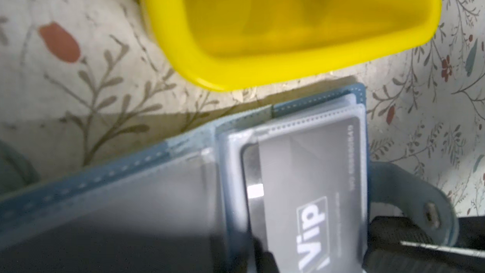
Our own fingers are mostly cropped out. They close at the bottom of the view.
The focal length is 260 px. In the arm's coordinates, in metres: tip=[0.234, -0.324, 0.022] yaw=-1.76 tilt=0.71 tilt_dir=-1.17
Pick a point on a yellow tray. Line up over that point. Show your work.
Yellow tray: pixel (245, 24)
Where the gripper would land: (240, 257)
Gap right in the picture: about 0.000 m
Gap up in the picture: about 0.081 m
Picture right, in the arm's axes = (cos(yaw), sin(yaw)) = (cos(-1.76), sin(-1.76)) = (-0.188, -0.982)
Picture up, in the arm's axes = (-sin(yaw), cos(yaw)) = (0.982, -0.188)
Move = gap right * picture right + gap up * picture up = 0.000 * (-0.188, -0.982) + 0.081 * (0.982, -0.188) = (0.080, -0.015) m
Target = tip + move = (0.234, -0.324) + (0.080, -0.015) = (0.314, -0.339) m
Distance to move = sqrt(0.080^2 + (-0.015)^2) = 0.081 m
Lined up before the move (within 0.02 m)? 0.081 >= 0.02, so no
